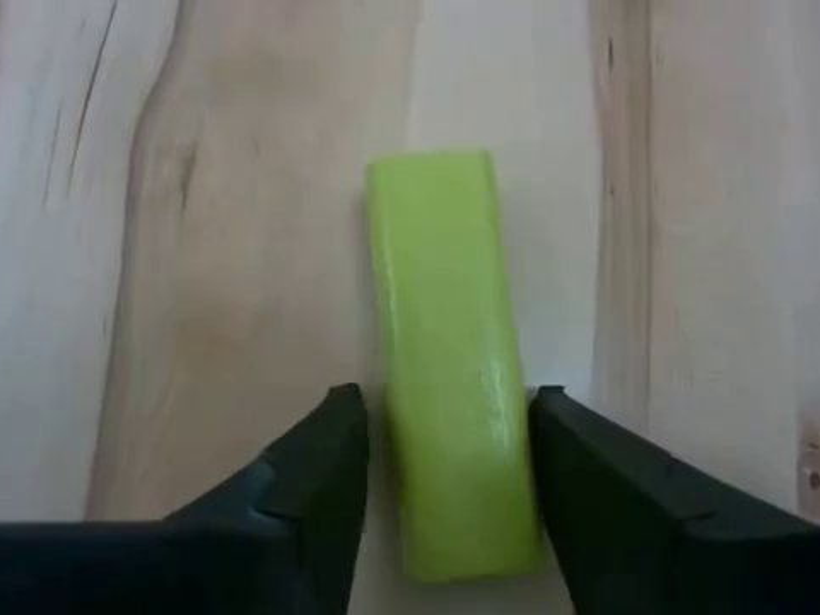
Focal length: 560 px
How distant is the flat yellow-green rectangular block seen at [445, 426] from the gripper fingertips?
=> about 2.2 centimeters
